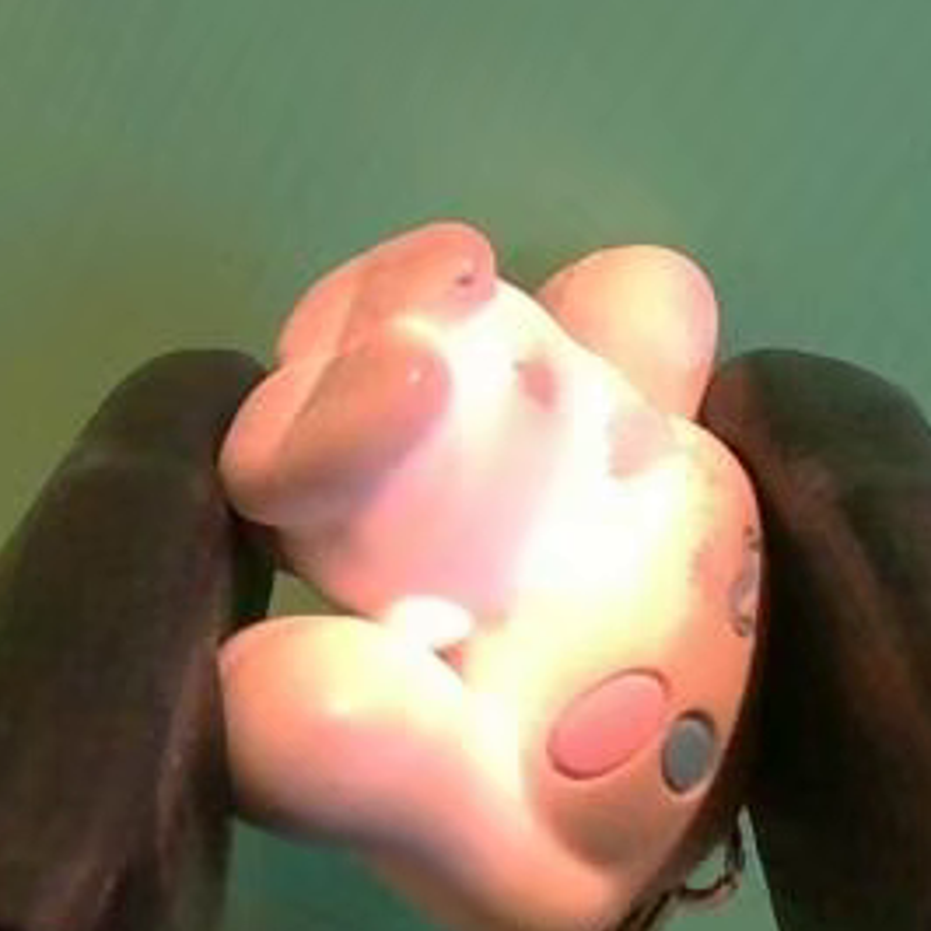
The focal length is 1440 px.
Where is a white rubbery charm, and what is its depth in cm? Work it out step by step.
Location: (470, 456)
Edge pixels: (309, 584), (757, 584)
Apparent size = 757 - 309 = 448 px
True size ≈ 2.6 cm
Distance = focal length × true size / apparent size = 1440 × 2.6 / 448 = 8.4 cm
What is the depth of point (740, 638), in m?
0.080
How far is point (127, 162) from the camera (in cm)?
10.1
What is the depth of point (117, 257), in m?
0.104
